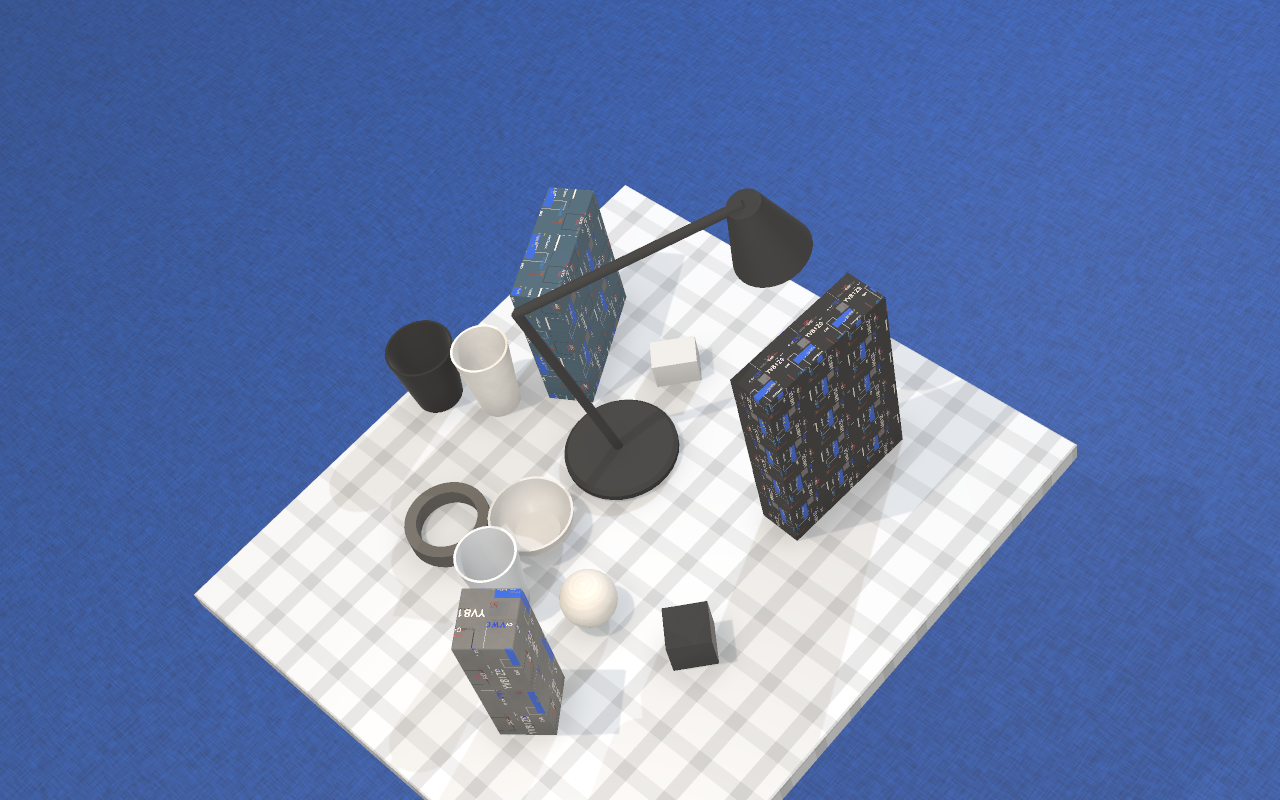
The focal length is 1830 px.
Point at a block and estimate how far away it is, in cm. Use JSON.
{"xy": [675, 361], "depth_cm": 223.7}
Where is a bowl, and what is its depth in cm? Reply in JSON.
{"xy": [533, 514], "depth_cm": 219.0}
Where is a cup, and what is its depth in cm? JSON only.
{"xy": [487, 368], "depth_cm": 219.5}
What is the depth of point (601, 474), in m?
2.19
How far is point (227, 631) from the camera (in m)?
2.94
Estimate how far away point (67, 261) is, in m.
3.49
